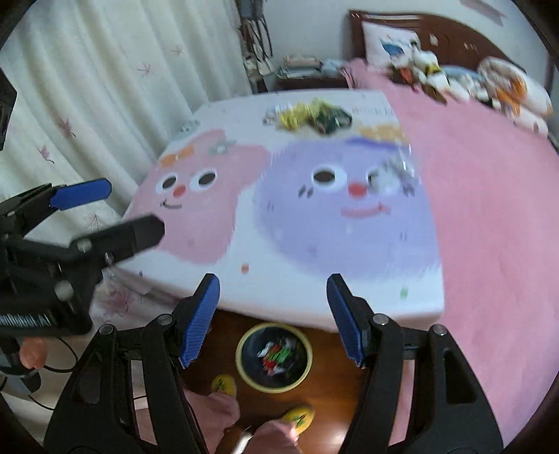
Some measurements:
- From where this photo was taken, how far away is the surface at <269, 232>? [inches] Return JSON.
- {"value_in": 13.3}
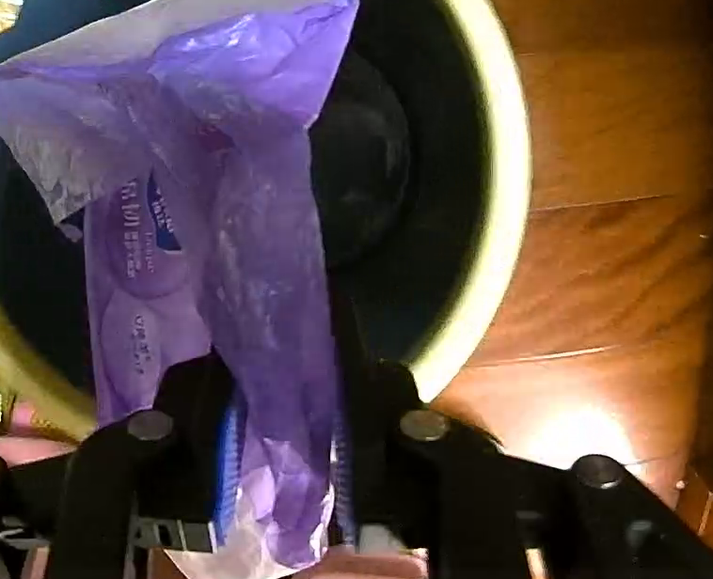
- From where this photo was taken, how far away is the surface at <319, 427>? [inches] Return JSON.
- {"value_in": 3.7}
